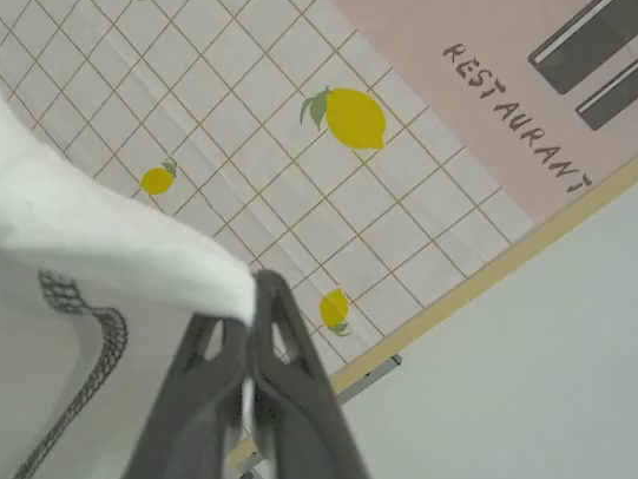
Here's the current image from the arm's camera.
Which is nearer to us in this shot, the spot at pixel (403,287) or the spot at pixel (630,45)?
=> When the spot at pixel (403,287) and the spot at pixel (630,45) are compared by distance to the camera, the closer is the spot at pixel (630,45).
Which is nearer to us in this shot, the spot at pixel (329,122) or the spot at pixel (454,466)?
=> When the spot at pixel (329,122) and the spot at pixel (454,466) are compared by distance to the camera, the closer is the spot at pixel (329,122).
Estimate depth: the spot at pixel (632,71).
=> The distance between the lens and the spot at pixel (632,71) is 20.6 inches.
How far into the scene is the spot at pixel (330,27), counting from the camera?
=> The spot at pixel (330,27) appears at a camera distance of 22.2 inches.
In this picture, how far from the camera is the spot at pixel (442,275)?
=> The distance from the camera to the spot at pixel (442,275) is 23.2 inches.
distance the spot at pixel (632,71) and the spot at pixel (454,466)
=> The spot at pixel (632,71) and the spot at pixel (454,466) are 21.0 inches apart.
